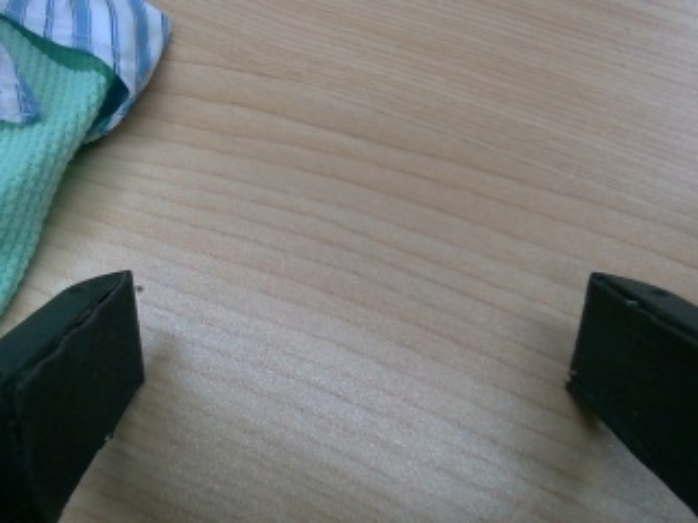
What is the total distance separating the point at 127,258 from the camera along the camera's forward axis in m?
0.106

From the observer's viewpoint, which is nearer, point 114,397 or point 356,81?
point 114,397

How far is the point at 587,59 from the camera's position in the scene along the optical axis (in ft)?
0.472

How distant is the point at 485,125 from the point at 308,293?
2.67 inches

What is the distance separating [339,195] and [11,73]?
8.2cm

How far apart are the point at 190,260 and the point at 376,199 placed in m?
0.047

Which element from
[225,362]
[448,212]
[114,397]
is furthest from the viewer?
[448,212]

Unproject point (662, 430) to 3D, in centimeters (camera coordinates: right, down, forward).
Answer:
(4.6, 2.5, 7.3)

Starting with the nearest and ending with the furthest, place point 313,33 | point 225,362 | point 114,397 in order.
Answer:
1. point 114,397
2. point 225,362
3. point 313,33

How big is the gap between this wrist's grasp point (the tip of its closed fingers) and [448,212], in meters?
0.031

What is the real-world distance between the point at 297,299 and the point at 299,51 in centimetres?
8.0

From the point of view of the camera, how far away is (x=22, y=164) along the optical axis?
101 mm

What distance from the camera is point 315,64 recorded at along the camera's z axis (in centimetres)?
13.7

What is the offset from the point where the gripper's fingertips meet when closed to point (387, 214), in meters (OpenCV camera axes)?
(0.009, -0.020, 0.002)

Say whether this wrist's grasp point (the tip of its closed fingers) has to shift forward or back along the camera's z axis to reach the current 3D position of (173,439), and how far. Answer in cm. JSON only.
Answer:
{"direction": "back", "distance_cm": 2.4}

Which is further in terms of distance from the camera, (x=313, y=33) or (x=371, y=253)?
(x=313, y=33)

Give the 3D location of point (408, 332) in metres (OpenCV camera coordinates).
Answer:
(0.012, 0.015, 0.102)

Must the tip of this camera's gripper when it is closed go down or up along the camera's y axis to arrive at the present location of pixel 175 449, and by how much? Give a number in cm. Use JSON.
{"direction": "down", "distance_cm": 2.7}

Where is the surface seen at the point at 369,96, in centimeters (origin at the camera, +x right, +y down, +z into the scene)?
(0.5, -4.6, 13.2)

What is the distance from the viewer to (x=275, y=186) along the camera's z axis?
0.383 feet

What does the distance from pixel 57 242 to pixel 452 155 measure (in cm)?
10.0

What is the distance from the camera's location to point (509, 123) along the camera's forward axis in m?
0.131

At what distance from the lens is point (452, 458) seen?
0.297 feet

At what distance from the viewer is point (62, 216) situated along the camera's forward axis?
11.0 cm

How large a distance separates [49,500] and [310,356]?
0.170 ft

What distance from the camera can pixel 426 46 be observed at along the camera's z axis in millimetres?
143
